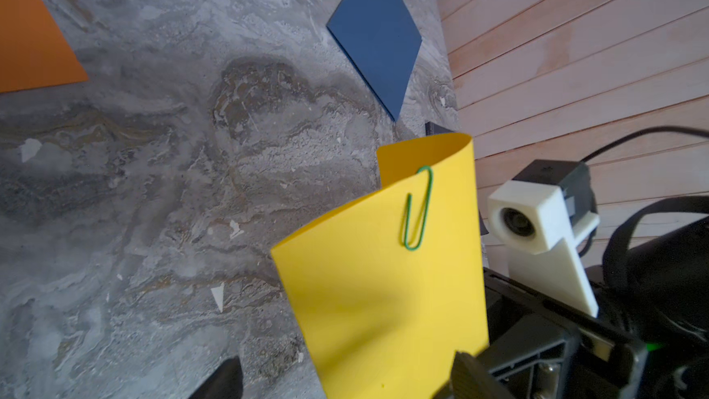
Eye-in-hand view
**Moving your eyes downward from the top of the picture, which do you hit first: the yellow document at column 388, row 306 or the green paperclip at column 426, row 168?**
the green paperclip

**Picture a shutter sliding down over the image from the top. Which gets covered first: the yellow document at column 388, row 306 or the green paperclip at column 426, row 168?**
the green paperclip

